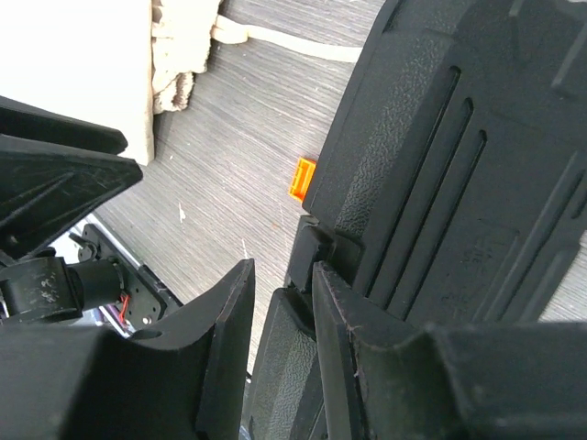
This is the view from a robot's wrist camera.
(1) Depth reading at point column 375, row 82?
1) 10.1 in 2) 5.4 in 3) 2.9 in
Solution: 2
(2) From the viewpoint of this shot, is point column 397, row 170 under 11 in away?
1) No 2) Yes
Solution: 2
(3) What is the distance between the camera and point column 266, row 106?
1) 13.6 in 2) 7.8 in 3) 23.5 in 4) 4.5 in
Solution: 1
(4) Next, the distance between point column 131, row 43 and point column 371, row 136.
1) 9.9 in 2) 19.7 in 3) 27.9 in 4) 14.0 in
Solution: 4
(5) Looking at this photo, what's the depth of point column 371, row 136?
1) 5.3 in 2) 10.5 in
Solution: 1
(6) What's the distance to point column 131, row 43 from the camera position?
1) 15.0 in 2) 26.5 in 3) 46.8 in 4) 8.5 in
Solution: 1
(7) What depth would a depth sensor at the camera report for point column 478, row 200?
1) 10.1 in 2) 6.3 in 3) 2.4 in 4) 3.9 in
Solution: 2
